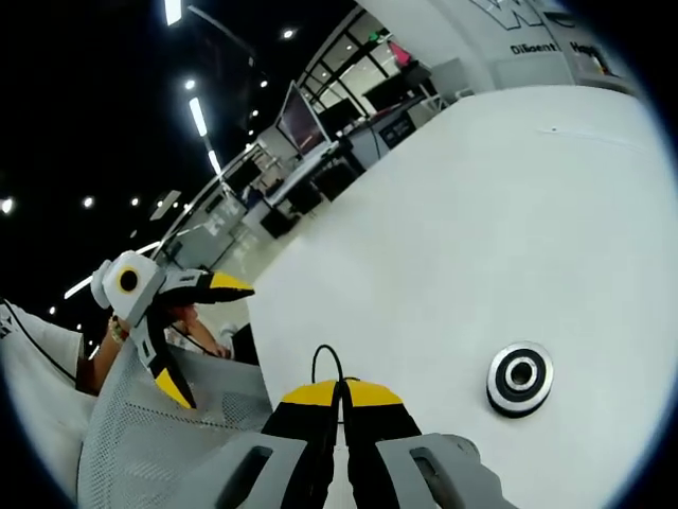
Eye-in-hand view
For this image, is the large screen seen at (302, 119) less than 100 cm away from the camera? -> Yes.
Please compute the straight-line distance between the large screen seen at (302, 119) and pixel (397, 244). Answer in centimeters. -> 58.0 cm.
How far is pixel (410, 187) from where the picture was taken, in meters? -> 0.354 m.
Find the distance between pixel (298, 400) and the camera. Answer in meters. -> 0.079 m.
